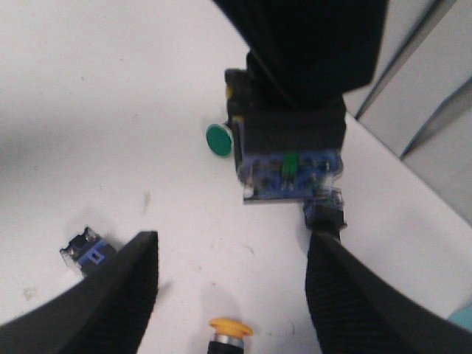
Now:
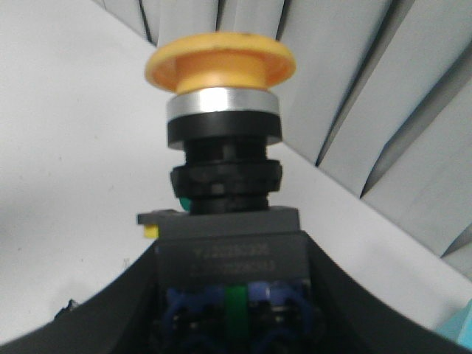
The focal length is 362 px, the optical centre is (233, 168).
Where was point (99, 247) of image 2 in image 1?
[120, 177]
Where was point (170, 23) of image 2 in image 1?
out of view
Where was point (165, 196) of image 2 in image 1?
[192, 133]
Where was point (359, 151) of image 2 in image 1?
[411, 107]
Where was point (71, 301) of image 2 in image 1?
[90, 228]
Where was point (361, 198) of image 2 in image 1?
[401, 160]
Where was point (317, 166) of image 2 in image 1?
[357, 120]
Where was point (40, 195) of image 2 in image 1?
[61, 116]
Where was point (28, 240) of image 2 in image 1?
[47, 161]
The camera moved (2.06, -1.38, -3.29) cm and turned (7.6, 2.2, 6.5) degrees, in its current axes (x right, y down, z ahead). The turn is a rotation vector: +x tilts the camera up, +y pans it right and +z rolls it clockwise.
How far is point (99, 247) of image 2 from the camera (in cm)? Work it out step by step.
Match in image 1: (120, 177)
Lens distortion: small
Without the rotation = (120, 177) rotated by (-7.6, -2.2, -6.5) degrees = (107, 240)
Shift in x = 107 − 99 = 8 px, too small to triangulate
Depth by eye ≈ 40.7 cm
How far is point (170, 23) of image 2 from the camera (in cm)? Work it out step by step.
Match in image 1: out of view, so can't triangulate
Depth by eye ≈ 60.9 cm
